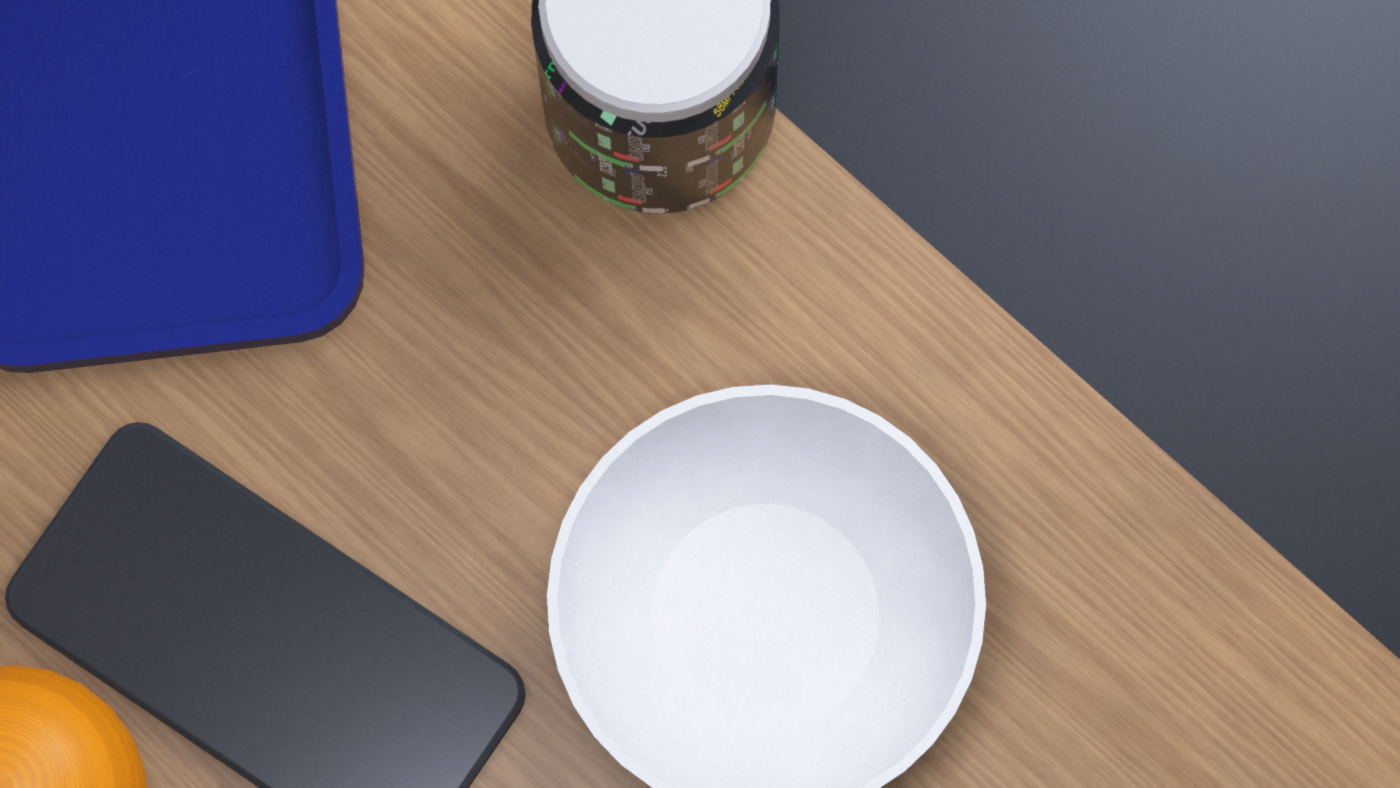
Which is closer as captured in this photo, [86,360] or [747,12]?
[747,12]

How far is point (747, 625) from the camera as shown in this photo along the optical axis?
1471 mm

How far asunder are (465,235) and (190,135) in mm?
88

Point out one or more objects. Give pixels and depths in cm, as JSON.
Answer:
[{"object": "bowl", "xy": [766, 595], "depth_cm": 147.3}]

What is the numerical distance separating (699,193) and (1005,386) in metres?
0.108

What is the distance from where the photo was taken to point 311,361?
1.490m

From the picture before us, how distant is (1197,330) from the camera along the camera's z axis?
58.73 inches

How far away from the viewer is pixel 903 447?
4.748 feet

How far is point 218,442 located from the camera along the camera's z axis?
1486mm

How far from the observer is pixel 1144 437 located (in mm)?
1485

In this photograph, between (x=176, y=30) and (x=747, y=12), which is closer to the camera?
(x=747, y=12)

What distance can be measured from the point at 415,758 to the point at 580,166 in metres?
0.180

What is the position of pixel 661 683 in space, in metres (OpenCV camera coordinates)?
(-0.011, 0.085, 1.466)

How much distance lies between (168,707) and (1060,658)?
0.262 meters

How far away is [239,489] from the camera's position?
4.839 ft

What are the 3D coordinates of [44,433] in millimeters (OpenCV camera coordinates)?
(-195, 12, 1486)

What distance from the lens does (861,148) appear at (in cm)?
150.2
